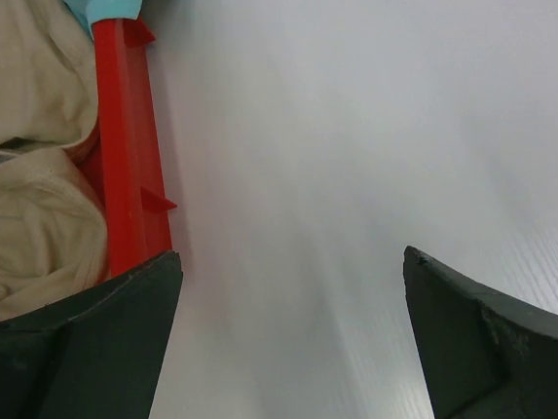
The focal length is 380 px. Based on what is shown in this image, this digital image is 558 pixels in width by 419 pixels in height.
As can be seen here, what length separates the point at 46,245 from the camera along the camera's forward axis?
0.27 metres

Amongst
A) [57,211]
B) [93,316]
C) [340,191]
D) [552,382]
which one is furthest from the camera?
[57,211]

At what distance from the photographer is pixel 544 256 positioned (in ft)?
0.68

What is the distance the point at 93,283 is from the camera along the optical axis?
250mm

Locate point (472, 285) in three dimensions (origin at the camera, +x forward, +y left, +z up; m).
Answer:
(0.102, -0.053, -0.021)

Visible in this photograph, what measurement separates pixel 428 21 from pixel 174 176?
21.1 centimetres

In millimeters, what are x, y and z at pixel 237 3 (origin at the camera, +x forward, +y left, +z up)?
(307, 34, 167)

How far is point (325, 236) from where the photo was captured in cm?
24.1

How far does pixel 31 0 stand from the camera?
28.3 centimetres

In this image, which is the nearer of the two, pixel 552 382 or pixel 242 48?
pixel 552 382

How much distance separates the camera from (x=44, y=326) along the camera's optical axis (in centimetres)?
7.5

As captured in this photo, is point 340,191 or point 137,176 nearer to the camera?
point 137,176

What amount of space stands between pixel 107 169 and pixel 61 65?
126 mm

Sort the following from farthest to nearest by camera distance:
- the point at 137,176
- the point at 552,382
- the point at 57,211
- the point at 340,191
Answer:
the point at 57,211, the point at 340,191, the point at 137,176, the point at 552,382

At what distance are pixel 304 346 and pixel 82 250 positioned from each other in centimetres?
16.7

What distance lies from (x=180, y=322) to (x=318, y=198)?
12.1 centimetres

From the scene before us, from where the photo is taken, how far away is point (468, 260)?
0.712 feet

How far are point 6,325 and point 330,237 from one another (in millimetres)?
185

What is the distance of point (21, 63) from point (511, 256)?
1.139 ft

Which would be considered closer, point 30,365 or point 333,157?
point 30,365

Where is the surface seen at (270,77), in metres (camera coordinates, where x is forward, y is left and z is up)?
(0.281, 0.006, 0.097)

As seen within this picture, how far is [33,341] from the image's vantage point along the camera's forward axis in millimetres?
66

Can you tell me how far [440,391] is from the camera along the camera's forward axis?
10.9cm
